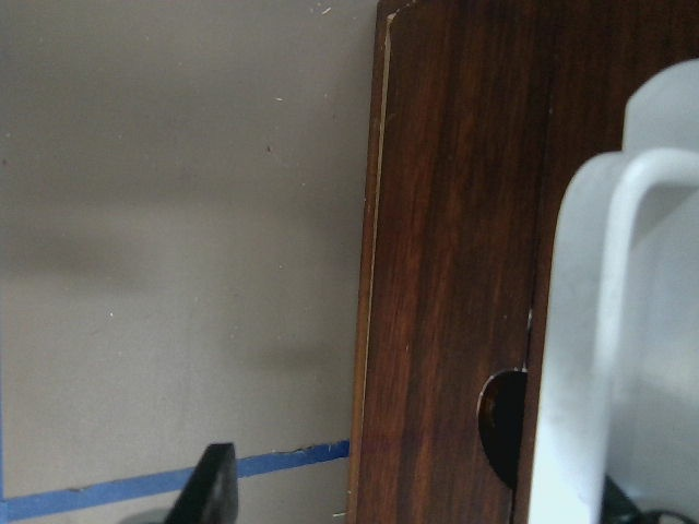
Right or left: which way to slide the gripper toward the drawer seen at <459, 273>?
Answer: It's right for the drawer seen at <459, 273>.
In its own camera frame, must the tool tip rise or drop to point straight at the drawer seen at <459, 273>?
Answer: Up.
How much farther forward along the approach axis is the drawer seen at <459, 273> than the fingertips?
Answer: The drawer seen at <459, 273> is 3.8 centimeters ahead.
